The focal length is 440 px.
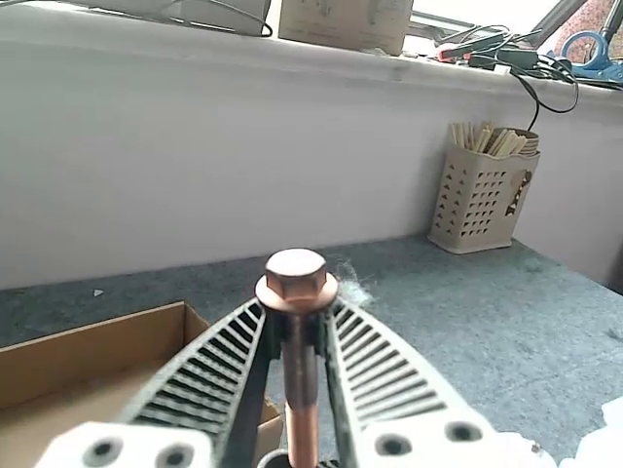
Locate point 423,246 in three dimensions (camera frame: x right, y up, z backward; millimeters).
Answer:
(176, -19, -685)

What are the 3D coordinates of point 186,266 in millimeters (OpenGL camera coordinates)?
(-151, -40, -533)

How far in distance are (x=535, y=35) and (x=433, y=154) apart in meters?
0.756

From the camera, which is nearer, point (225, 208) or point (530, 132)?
point (225, 208)

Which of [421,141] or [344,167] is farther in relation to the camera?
[421,141]

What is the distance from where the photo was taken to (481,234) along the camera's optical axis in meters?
0.670

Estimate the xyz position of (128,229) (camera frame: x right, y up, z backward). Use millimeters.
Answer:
(-200, 5, -481)

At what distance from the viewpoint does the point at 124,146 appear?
1.446ft

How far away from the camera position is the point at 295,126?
1.705 feet

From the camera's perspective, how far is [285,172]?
54.1 cm

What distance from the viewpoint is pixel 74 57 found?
38.6 cm

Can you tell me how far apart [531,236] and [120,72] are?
74.2cm

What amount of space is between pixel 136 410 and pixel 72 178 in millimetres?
412

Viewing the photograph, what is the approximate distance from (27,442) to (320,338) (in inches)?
11.10

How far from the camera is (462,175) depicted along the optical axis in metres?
0.623

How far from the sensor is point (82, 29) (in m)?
0.369

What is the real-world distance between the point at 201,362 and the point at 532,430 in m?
0.372

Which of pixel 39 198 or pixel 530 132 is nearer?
pixel 39 198

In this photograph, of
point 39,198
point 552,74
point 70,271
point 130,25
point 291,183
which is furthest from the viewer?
point 552,74

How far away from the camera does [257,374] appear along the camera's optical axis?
10.3 centimetres

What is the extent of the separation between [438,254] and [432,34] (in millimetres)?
601

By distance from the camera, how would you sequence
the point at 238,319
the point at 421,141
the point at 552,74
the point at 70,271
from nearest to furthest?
1. the point at 238,319
2. the point at 70,271
3. the point at 421,141
4. the point at 552,74

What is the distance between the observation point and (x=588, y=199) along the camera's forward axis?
864 mm
